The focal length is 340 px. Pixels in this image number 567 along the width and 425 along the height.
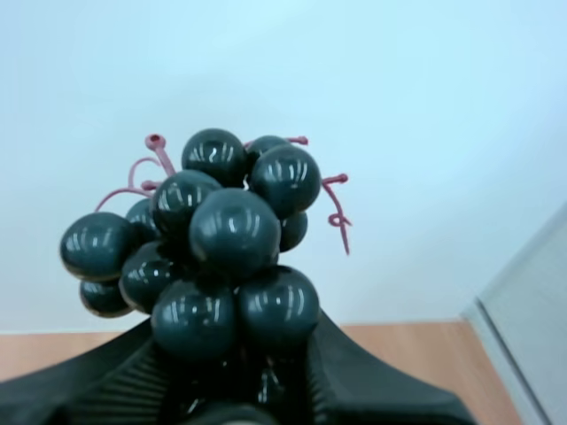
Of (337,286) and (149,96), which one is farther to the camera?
(337,286)

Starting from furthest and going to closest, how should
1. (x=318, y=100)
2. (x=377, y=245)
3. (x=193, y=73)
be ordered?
1. (x=377, y=245)
2. (x=318, y=100)
3. (x=193, y=73)

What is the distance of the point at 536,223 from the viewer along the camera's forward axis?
370 millimetres

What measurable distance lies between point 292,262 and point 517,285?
0.997ft

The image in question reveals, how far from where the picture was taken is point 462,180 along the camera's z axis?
312mm

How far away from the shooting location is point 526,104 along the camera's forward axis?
261mm

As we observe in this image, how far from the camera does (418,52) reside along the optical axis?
0.737ft

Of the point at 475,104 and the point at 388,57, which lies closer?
the point at 388,57

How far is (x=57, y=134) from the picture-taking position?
0.795 feet

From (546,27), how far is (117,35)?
0.269m

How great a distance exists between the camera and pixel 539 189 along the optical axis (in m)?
0.332

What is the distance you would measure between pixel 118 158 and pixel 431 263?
1.145 feet

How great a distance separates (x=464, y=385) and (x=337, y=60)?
44.9 centimetres

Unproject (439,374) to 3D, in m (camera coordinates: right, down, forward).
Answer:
(0.208, 0.215, 0.459)

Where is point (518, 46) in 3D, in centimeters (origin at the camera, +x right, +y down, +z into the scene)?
(15.6, -11.4, 22.8)

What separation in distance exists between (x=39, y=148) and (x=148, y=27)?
0.128 meters

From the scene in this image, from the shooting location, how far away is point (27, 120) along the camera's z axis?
23.3cm

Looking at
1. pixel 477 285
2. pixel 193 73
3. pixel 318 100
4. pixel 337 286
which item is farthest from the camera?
pixel 477 285

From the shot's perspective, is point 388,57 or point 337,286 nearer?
point 388,57

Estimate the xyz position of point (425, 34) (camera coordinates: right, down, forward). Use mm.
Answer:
(89, -116, 217)

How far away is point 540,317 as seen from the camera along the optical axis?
41.0cm

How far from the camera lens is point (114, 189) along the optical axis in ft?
0.929
